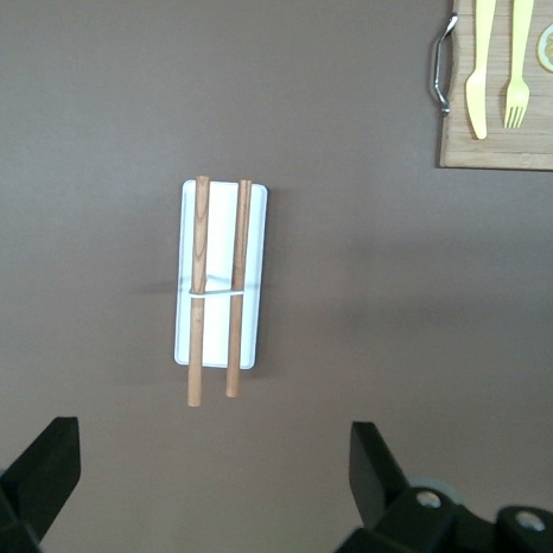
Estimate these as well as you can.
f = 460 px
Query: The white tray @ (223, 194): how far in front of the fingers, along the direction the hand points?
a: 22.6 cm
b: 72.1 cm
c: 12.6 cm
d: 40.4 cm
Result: d
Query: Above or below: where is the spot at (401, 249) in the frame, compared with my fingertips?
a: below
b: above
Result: b
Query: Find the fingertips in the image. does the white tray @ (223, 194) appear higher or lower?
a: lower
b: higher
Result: b
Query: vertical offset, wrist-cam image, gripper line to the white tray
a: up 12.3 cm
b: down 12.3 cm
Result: a
